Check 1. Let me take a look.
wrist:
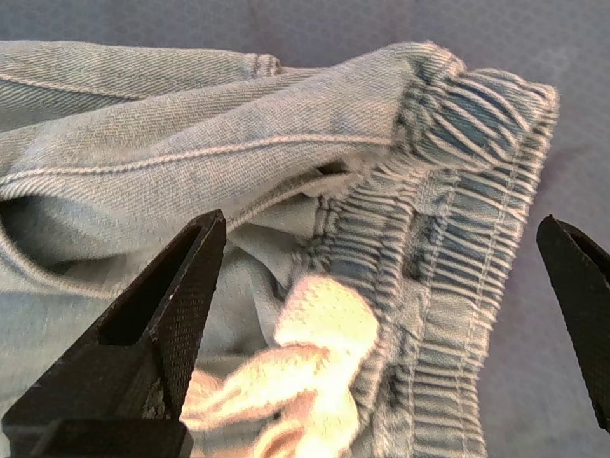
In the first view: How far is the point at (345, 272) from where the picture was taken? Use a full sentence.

From where the picture was taken, the point at (345, 272) is about 7.2 inches away.

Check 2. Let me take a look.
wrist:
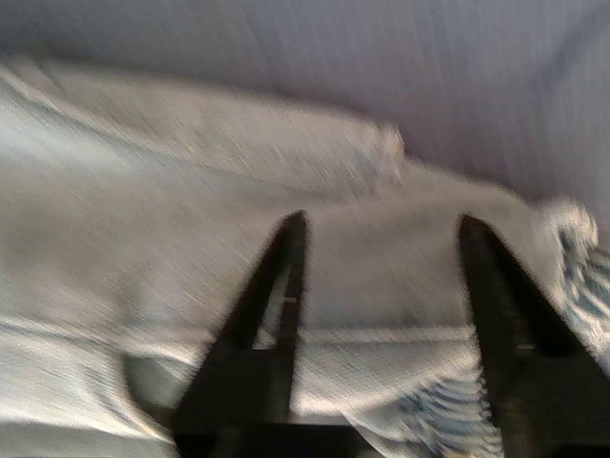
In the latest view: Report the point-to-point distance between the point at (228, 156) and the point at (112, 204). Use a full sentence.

A straight line from the point at (228, 156) to the point at (112, 204) would be 1.7 inches long.

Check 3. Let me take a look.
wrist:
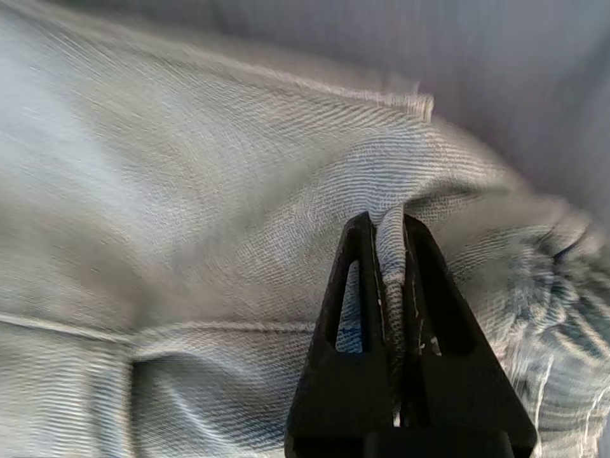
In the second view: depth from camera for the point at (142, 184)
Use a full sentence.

The distance between the lens and the point at (142, 184) is 5.7 inches.

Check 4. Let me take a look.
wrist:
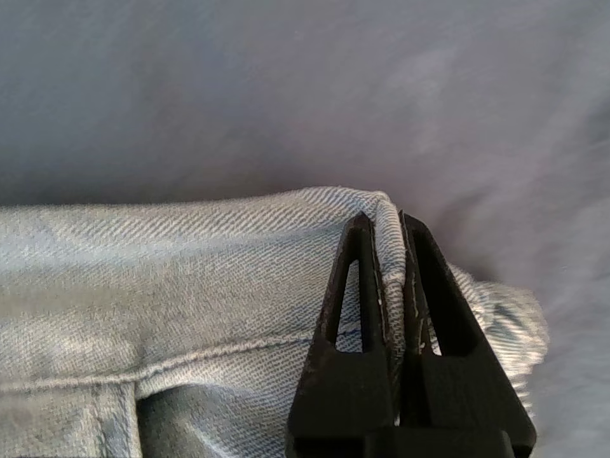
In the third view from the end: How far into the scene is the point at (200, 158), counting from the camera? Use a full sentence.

The z-distance from the camera to the point at (200, 158) is 5.6 inches.

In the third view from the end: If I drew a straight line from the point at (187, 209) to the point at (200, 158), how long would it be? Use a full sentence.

The 3D distance between the point at (187, 209) and the point at (200, 158) comes to 0.7 inches.

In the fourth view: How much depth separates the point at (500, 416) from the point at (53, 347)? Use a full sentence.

The point at (53, 347) is more remote from the camera than the point at (500, 416) by 2.9 inches.

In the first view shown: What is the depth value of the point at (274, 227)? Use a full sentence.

Along the camera's viewing axis, the point at (274, 227) is 7.7 inches out.

